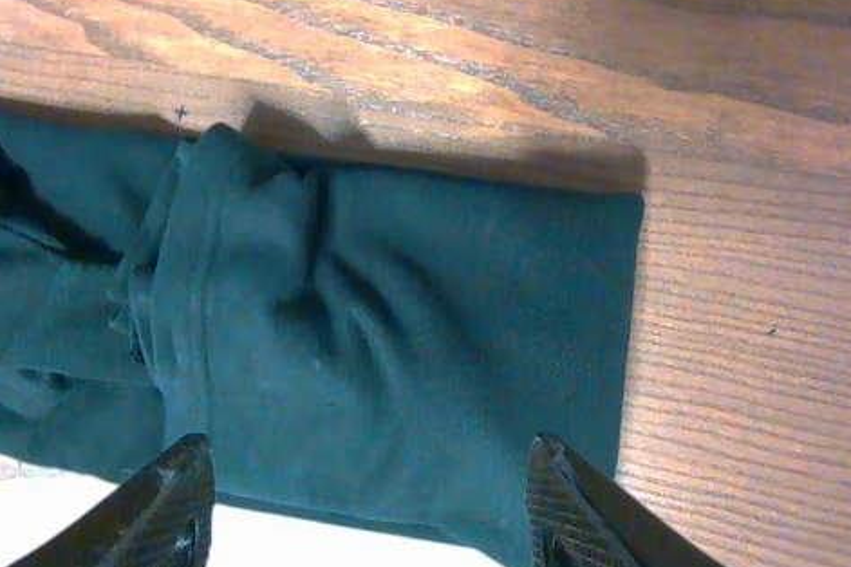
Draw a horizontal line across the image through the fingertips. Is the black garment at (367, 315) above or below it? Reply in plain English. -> The black garment at (367, 315) appears above the fingertips in the image.
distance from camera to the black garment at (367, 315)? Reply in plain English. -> Estimated at 21.5 cm.
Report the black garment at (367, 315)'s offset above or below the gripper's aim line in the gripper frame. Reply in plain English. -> Move the gripper 3.4 cm down.
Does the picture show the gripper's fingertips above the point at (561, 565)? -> Yes.
